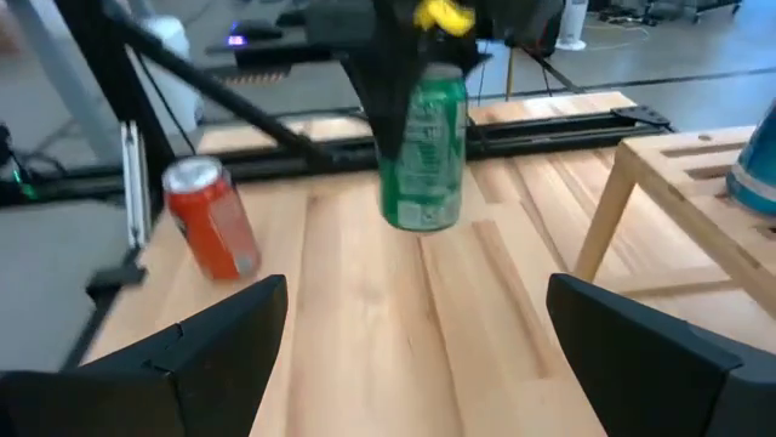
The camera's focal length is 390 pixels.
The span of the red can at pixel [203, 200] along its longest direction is 13.5 centimetres.
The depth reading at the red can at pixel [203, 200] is 35.9 centimetres.
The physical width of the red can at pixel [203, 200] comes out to 6.1 centimetres.
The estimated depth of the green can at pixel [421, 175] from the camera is 29.0 centimetres.
